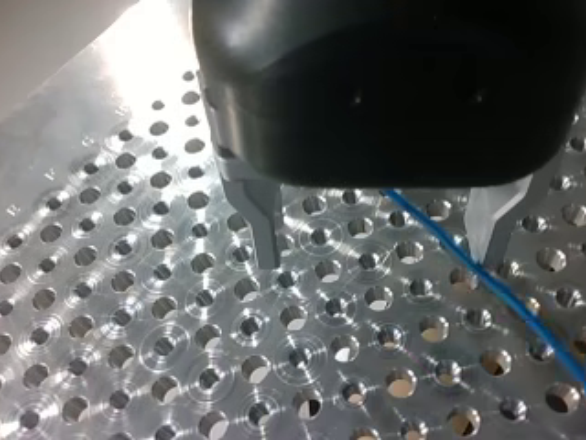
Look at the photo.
So which is further, the spot at column 118, row 272 or the spot at column 279, row 407? Answer: spot at column 118, row 272
So which is further, the spot at column 15, row 343 or the spot at column 563, row 420? Answer: spot at column 15, row 343
So which is further, the spot at column 43, row 323 or the spot at column 118, row 43? Answer: spot at column 118, row 43
depth of the spot at column 282, row 307
(Unit: centimeters) Roughly is fine. Number only. Answer: 18
